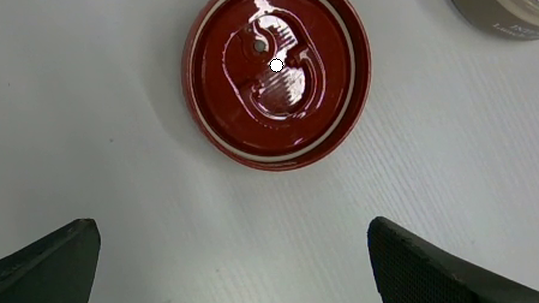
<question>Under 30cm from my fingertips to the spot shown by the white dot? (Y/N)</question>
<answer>Y</answer>
